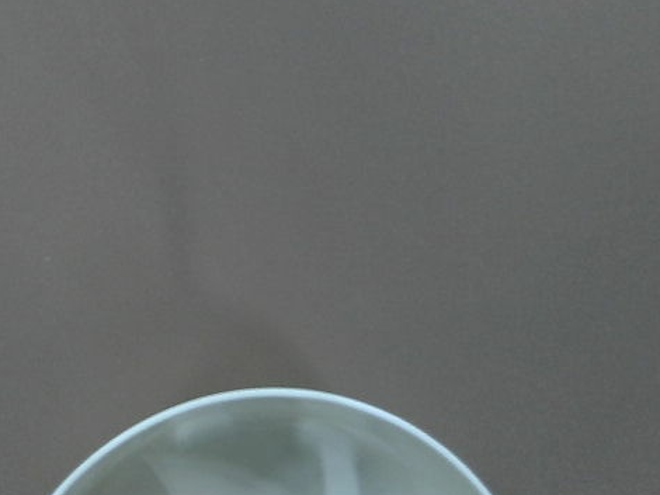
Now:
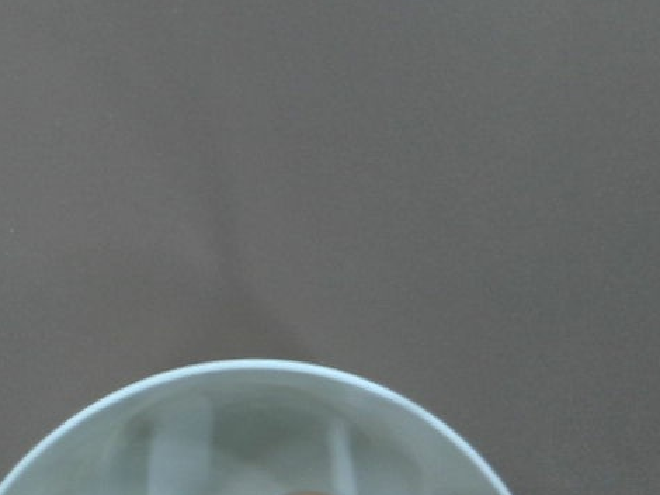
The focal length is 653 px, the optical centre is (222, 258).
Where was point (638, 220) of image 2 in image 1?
[620, 260]
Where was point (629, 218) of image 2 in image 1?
[613, 259]
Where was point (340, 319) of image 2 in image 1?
[348, 347]
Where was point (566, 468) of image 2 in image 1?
[552, 487]
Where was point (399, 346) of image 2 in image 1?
[401, 373]
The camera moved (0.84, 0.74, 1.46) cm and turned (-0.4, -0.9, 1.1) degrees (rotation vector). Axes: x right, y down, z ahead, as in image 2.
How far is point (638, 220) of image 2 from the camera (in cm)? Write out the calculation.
Match in image 1: (620, 260)
Lens distortion: small
With the camera's turn undone = (620, 260) rotated by (0.4, 0.9, -1.1) degrees = (634, 248)
Shift in y = 248 − 220 = 28 px
Pixels from centre = 248 − 258 = -10 px
Depth = (focal length × move down − pixels from centre × move ahead) / shift = (653 × 0.74 − (-10) × 1.46) / 28 = (483.22 − (-14.6)) / 28 = 497.82 / 28 = 17.8 cm
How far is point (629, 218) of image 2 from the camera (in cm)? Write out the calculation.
Match in image 1: (613, 259)
Lens distortion: small
With the camera's turn undone = (613, 259) rotated by (0.4, 0.9, -1.1) degrees = (627, 247)
Shift in y = 247 − 218 = 29 px
Pixels from centre = 247 − 258 = -11 px
Depth = (focal length × move down − pixels from centre × move ahead) / shift = (653 × 0.74 − (-11) × 1.46) / 29 = (483.22 − (-16.06)) / 29 = 499.28 / 29 = 17.2 cm
